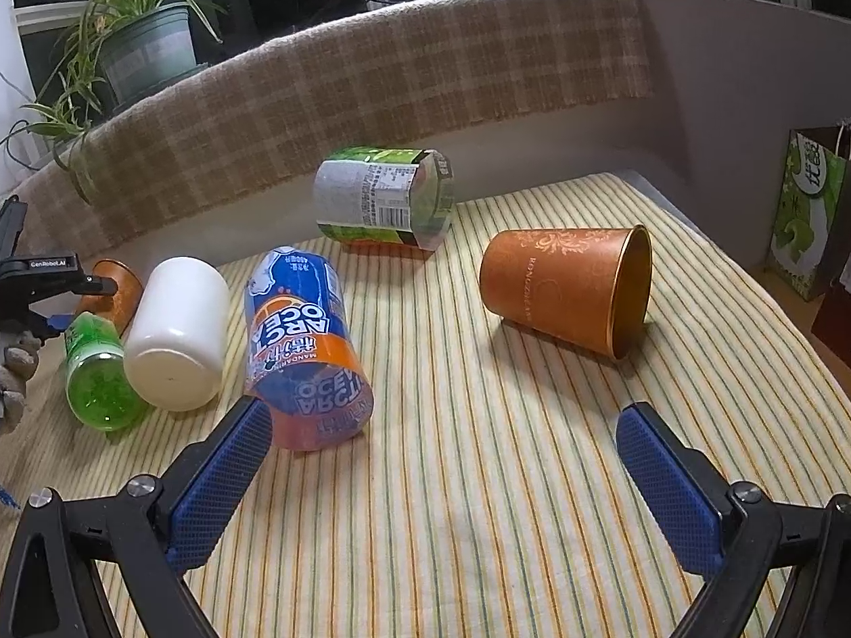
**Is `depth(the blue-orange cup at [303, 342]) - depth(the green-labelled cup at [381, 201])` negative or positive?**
negative

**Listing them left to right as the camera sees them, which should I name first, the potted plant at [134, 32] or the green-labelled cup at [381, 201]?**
the potted plant

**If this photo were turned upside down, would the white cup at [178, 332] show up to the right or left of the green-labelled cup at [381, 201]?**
right

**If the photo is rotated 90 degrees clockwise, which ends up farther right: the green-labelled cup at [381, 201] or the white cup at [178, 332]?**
the green-labelled cup

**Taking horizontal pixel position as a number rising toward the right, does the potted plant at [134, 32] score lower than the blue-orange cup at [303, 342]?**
yes

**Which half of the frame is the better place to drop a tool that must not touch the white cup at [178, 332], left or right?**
right

